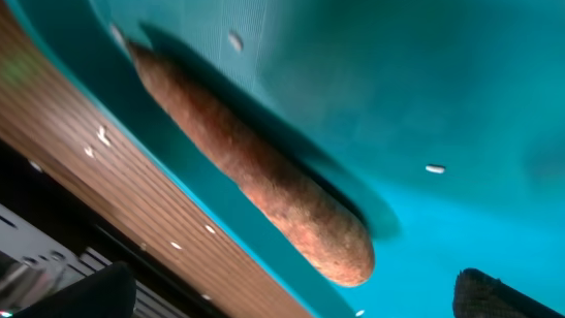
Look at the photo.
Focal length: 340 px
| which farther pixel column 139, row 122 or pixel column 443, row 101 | pixel column 139, row 122 |
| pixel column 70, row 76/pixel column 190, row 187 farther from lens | pixel column 190, row 187 |
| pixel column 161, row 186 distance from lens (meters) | 0.177 |
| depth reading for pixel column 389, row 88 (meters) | 0.101 |
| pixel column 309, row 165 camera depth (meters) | 0.133 |
